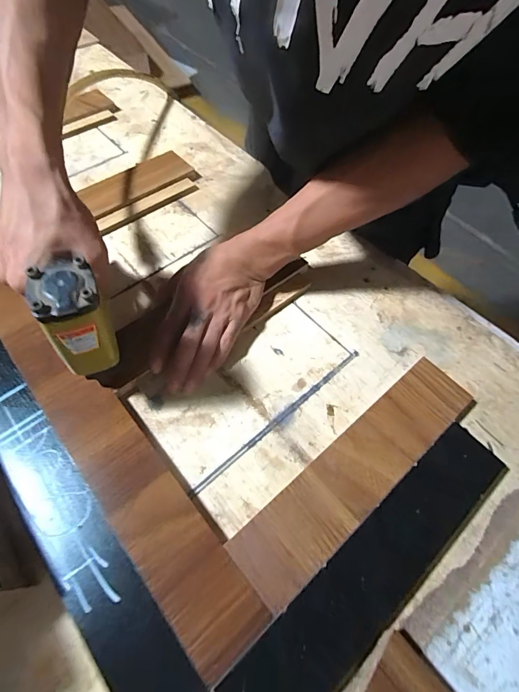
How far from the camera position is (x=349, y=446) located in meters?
0.357

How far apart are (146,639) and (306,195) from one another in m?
0.383

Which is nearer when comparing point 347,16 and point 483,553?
point 347,16

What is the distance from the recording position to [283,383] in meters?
0.400

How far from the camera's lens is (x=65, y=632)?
282 mm

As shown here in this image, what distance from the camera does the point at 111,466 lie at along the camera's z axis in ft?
1.088

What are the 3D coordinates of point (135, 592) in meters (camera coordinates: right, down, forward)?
(-0.094, 0.184, 0.289)

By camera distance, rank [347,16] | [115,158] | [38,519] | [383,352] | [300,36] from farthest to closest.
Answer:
[115,158] > [383,352] > [38,519] > [300,36] > [347,16]

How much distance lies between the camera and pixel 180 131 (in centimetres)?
62.3

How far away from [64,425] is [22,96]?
265 mm

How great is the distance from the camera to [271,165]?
1.755 ft

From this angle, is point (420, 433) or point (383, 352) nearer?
point (420, 433)

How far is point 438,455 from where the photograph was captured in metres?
0.358

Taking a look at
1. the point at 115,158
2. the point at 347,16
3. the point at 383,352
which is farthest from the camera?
the point at 115,158

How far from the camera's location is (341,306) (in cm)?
45.8

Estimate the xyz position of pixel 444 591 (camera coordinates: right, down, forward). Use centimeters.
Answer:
(14.7, 19.5, 31.9)

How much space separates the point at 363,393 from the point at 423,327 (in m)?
0.120

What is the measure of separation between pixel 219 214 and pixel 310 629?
1.537 feet

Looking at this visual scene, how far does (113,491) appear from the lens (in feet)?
1.057

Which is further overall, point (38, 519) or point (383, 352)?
point (383, 352)

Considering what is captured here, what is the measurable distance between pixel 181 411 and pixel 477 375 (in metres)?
0.316

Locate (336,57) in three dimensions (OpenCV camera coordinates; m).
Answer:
(0.042, -0.159, 0.204)

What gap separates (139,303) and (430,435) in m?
0.337
